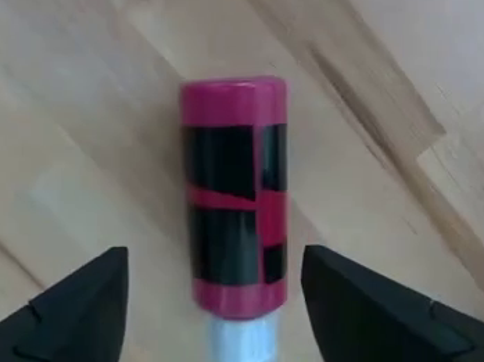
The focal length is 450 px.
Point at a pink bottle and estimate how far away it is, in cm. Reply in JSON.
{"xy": [235, 212], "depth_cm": 13.7}
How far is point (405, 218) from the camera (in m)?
0.171
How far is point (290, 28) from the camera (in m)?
0.154
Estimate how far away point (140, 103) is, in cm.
16.1
